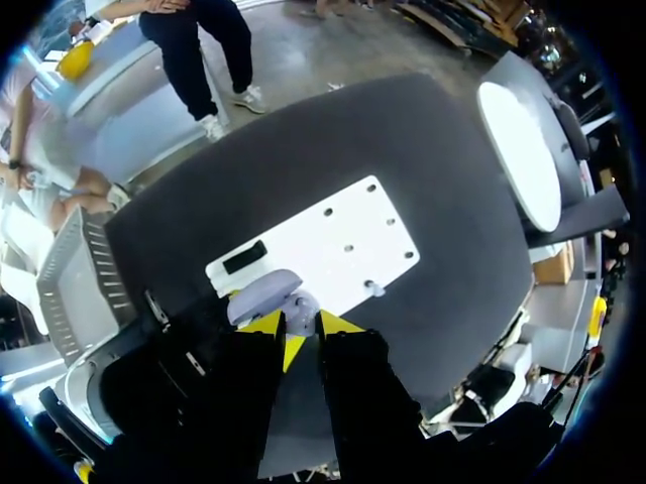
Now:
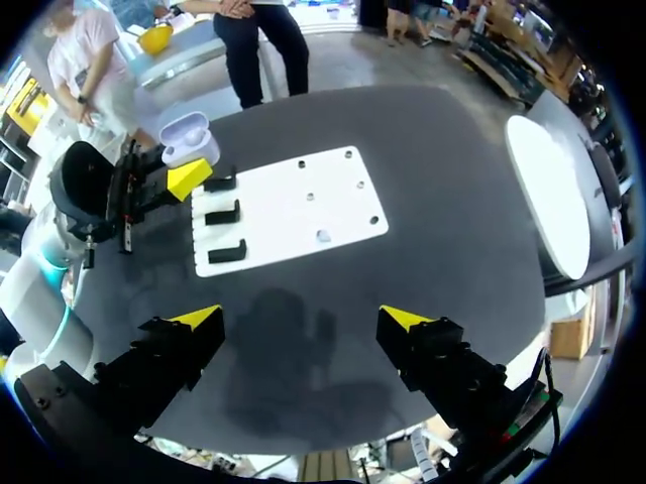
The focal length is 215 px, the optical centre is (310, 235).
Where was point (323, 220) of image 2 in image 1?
[366, 268]
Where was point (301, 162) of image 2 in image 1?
[328, 210]
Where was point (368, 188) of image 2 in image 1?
[398, 222]
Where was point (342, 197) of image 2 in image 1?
[377, 239]
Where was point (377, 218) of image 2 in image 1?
[411, 253]
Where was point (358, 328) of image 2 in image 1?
[410, 343]
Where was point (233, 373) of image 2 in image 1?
[322, 412]
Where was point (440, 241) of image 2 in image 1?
[456, 253]
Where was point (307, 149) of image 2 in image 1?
[325, 190]
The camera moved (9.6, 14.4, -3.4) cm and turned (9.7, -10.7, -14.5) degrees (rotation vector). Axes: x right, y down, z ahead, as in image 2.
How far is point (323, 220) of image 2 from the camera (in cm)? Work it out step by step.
Match in image 1: (366, 268)
Lens distortion: small
Without the rotation = (366, 268) rotated by (-9.7, 10.7, 14.5) degrees = (399, 330)
Parallax in y = 330 - 220 = 110 px
Pixels from centre = 330 - 235 = 95 px
Depth = (focal length * move down - pixels from centre * move ahead) / parallax = (215 * 14.4 - 95 * (-3.4)) / 110 = (3096 - (-323)) / 110 = 3419 / 110 = 31.1 cm
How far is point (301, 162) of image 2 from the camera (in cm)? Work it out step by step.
Match in image 1: (328, 210)
Lens distortion: small
Without the rotation = (328, 210) rotated by (-9.7, 10.7, 14.5) degrees = (370, 257)
Parallax in y = 257 - 162 = 95 px
Pixels from centre = 257 - 235 = 22 px
Depth = (focal length * move down - pixels from centre * move ahead) / parallax = (215 * 14.4 - 22 * (-3.4)) / 95 = (3096 - (-74.8)) / 95 = 3170.8 / 95 = 33.4 cm
